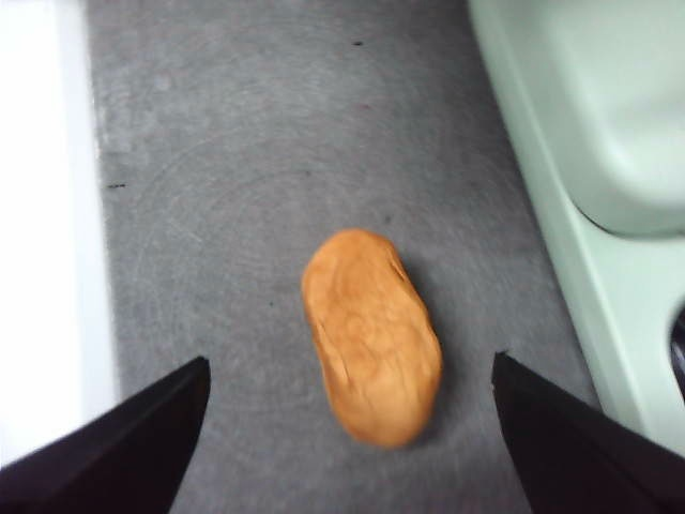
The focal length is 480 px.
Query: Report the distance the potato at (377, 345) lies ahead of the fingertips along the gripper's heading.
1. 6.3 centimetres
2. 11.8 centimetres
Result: 1. 6.3 centimetres
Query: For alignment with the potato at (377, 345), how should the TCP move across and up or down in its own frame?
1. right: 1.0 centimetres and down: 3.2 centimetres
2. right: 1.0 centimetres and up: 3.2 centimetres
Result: 1. right: 1.0 centimetres and down: 3.2 centimetres
